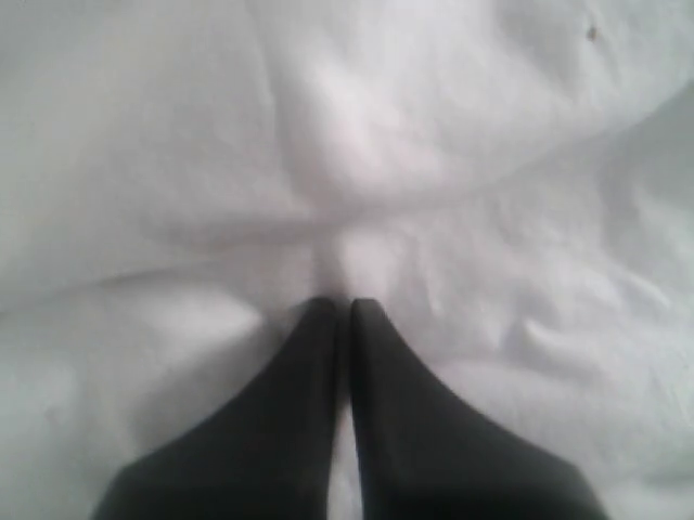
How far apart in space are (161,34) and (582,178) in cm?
10.8

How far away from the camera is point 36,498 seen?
0.361 ft

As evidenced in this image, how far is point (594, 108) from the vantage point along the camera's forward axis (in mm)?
134

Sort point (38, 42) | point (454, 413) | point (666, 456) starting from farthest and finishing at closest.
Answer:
1. point (666, 456)
2. point (38, 42)
3. point (454, 413)

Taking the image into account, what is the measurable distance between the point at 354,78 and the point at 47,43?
0.209ft

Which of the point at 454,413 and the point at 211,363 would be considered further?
the point at 211,363

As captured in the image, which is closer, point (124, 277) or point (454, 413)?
point (454, 413)

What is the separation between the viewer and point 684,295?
14.3 centimetres

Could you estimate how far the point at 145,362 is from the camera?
11.6 centimetres

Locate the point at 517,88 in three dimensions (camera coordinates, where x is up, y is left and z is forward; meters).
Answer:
(0.036, -0.042, 0.131)

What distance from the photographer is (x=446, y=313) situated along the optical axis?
0.425 ft

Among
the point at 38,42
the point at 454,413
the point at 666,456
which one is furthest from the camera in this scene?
the point at 666,456

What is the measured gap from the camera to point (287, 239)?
12.3cm

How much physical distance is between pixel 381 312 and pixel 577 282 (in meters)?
0.057

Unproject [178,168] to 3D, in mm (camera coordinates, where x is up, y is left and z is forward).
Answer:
(14, 36, 114)

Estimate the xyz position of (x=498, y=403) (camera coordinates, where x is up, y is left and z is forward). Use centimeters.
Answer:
(-4.1, -3.8, 13.2)

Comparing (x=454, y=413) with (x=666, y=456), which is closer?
(x=454, y=413)

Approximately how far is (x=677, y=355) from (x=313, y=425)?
11.8 centimetres

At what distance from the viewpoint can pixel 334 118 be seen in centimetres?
12.1

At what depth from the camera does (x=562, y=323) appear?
13.6cm

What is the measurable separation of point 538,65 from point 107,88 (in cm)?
10.0

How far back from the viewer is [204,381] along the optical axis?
0.119 m

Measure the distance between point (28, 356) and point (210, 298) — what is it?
3.8cm
